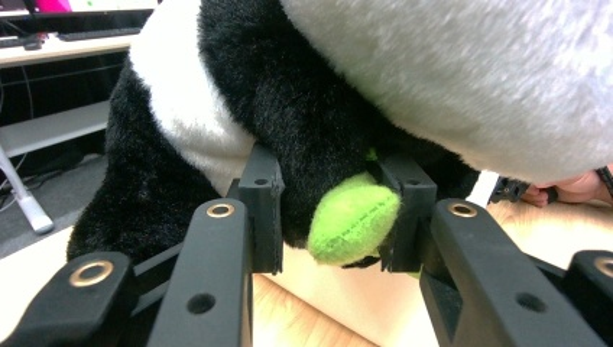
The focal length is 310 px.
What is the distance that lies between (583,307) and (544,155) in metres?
0.049

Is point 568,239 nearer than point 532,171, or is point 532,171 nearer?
point 532,171

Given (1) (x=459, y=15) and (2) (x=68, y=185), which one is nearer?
(1) (x=459, y=15)

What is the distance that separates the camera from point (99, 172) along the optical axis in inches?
67.09

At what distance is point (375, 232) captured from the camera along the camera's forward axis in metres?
0.082

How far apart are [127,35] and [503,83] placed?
1753 mm

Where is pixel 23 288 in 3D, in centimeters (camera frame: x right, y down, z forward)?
(-30.0, 12.3, 33.2)

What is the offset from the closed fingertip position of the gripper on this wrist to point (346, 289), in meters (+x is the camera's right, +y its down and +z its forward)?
(0.024, 0.091, 0.150)

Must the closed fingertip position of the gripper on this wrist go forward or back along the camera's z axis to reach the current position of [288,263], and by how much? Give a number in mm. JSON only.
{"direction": "forward", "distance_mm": 182}

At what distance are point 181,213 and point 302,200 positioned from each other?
0.052 metres

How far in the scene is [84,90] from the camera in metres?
1.553

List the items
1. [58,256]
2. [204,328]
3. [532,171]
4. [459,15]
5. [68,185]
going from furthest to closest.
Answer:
1. [68,185]
2. [58,256]
3. [532,171]
4. [459,15]
5. [204,328]

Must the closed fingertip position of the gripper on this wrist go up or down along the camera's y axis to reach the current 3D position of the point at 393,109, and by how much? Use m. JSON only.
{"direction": "up", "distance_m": 0.026}

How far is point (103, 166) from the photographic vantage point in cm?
175.7

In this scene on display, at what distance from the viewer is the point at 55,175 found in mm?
1664

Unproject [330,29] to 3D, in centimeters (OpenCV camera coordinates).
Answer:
(0.7, -4.1, 9.0)

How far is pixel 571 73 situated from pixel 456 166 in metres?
0.048

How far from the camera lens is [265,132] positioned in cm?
9.2

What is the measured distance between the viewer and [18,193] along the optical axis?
141.5 cm

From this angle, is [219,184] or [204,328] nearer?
[204,328]

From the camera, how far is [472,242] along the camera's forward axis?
0.065 m

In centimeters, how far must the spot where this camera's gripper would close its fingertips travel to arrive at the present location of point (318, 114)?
3.4

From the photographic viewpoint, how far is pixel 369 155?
0.098 meters

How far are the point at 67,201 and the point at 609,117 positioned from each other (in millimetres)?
1840

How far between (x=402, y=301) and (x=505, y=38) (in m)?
0.212

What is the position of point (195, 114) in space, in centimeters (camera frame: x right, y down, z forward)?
(-3.4, -1.8, 9.8)

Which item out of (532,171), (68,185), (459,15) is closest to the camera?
(459,15)
